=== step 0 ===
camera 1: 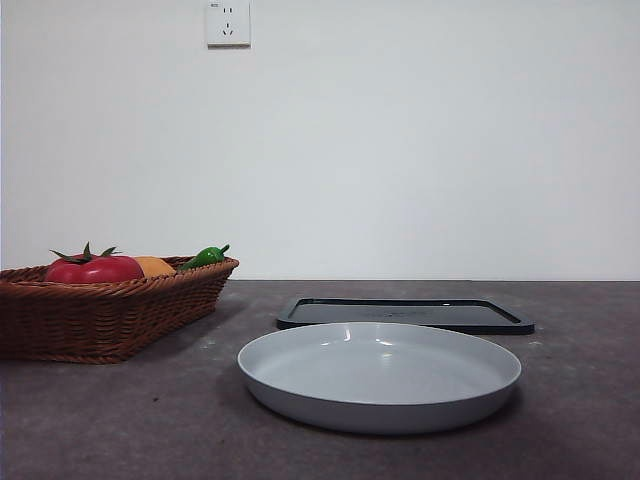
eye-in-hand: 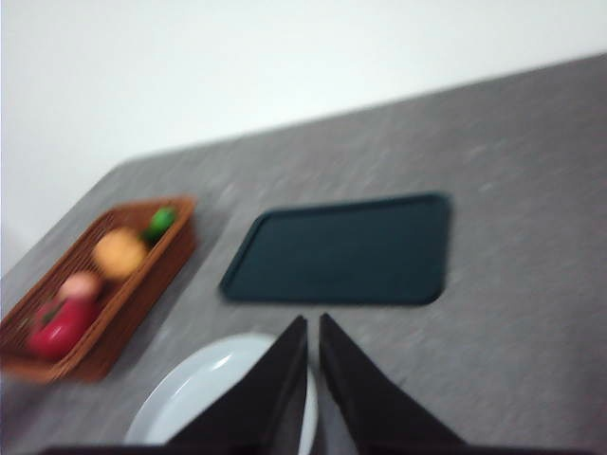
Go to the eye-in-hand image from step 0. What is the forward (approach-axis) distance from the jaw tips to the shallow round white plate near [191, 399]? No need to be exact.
about 22 cm

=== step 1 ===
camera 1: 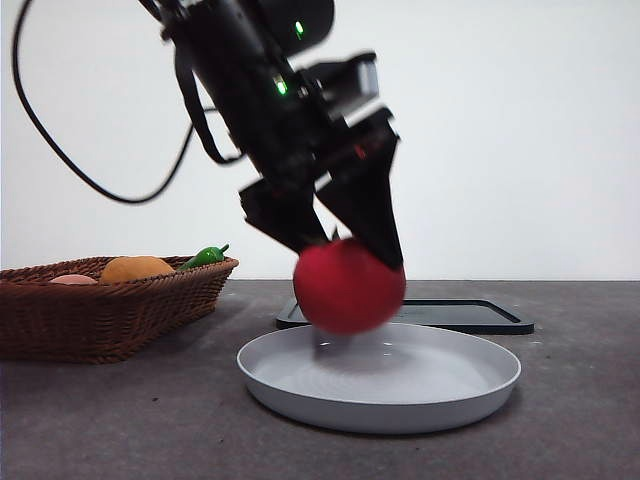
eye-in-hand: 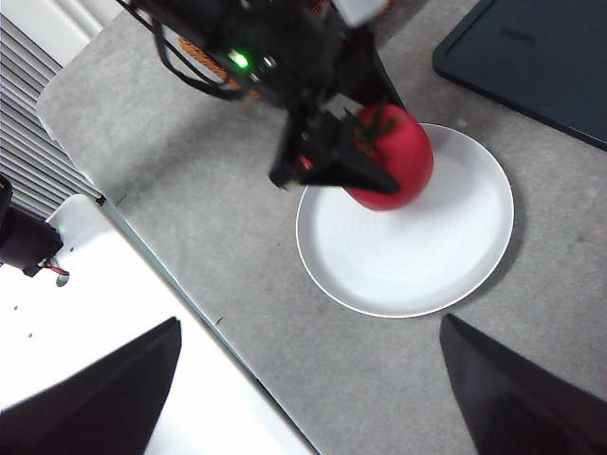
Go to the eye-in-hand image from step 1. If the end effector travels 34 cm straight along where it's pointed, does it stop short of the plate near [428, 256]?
no

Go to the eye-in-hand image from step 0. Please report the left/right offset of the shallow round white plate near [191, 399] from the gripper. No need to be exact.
12 cm left

